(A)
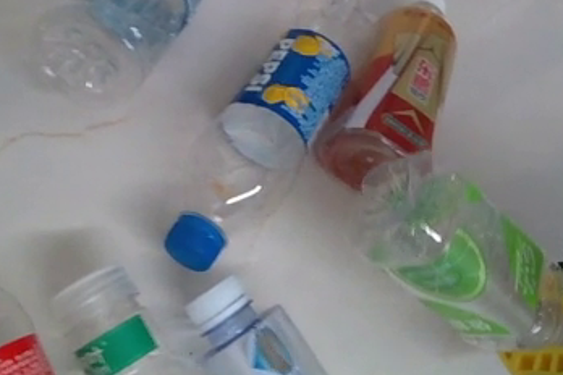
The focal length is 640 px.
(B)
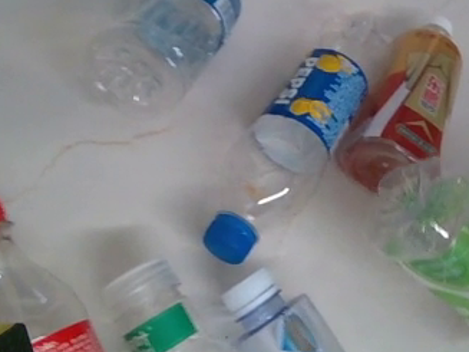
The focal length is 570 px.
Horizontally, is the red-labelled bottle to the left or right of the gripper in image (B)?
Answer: right
